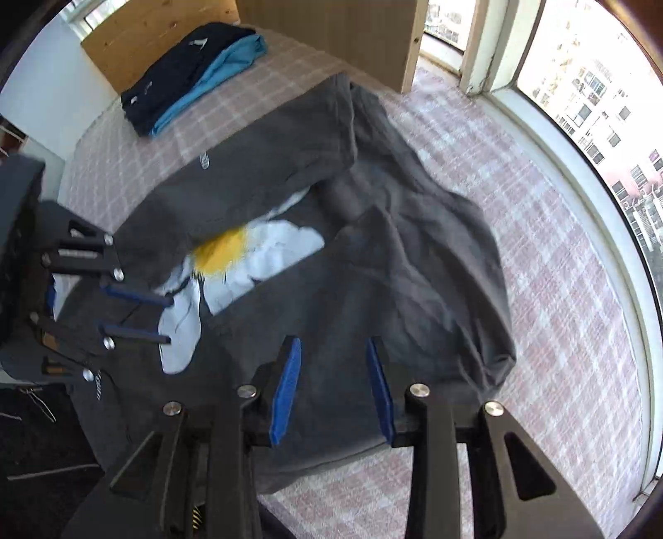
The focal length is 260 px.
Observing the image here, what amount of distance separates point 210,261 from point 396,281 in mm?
165

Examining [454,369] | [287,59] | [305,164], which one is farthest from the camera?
[287,59]

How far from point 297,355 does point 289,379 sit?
1.8cm

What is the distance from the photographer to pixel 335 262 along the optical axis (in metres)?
0.199

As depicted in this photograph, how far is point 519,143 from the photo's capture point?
0.678 feet

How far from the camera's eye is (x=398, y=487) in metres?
0.160

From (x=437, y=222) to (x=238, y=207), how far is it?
0.173 meters

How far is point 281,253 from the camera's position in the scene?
21.1 centimetres

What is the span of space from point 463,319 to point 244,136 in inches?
10.72

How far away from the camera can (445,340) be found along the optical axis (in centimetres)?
17.4

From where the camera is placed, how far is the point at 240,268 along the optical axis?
21.3cm

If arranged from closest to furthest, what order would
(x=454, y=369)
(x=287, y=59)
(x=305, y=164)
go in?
(x=454, y=369) < (x=305, y=164) < (x=287, y=59)

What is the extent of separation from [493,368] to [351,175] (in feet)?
0.664

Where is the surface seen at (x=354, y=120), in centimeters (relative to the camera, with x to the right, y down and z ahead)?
(2.4, -15.9, 22.2)

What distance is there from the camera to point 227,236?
0.719ft

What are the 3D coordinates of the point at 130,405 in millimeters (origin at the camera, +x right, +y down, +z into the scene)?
(-234, 149, 200)

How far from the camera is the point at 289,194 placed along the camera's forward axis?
21.3 centimetres

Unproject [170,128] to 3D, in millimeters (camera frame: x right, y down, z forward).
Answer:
(-250, -233, 289)

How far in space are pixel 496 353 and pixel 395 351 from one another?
0.282 ft

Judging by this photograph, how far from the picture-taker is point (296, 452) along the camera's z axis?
166mm

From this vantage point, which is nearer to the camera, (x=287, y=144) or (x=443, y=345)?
(x=443, y=345)

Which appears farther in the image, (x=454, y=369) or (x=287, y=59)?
(x=287, y=59)

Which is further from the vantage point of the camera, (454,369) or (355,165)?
(355,165)
